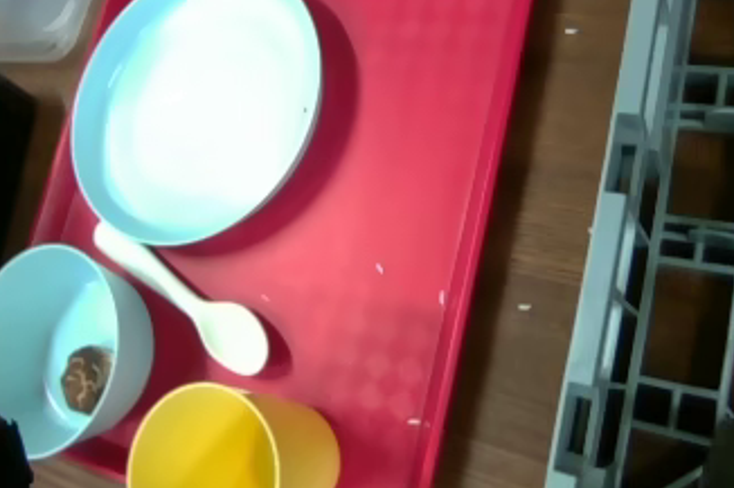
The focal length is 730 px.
[request] In the left-right direction, how far is the cup @ (x=235, y=464) from the fingers? Report lengths in metres. Digits only. Use signs: + is right.
[reply] -0.063
[request] How far forward of the tool tip is the cup @ (x=235, y=464), along the tool axis? Report lengths in metres. Digits only.
[reply] 0.198
[request] How far is the spoon @ (x=228, y=324) displaced sideways from the gripper fingers? Report lengths in metres. Digits only. Count right as positive.
[reply] -0.074
[request] In the gripper's frame of reference, is the cup @ (x=235, y=464) up or down from the jaws' axis, and how much? Report lengths in metres. Digits only. Count down as positive.
[reply] 0.204
[request] how far till the fingertips are even with the spoon @ (x=228, y=324)
Report lengths in metres. Digits only.
[reply] 0.261
